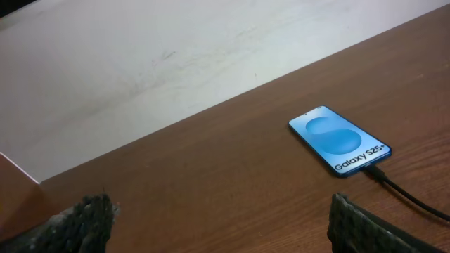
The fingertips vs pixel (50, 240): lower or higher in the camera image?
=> Higher
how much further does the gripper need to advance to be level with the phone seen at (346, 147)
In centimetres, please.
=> 20.1 centimetres
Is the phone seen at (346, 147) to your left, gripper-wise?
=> No
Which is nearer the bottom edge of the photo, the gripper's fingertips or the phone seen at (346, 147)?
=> The gripper's fingertips
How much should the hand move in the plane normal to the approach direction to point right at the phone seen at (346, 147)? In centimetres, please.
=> Right: 16.8 centimetres; down: 9.2 centimetres
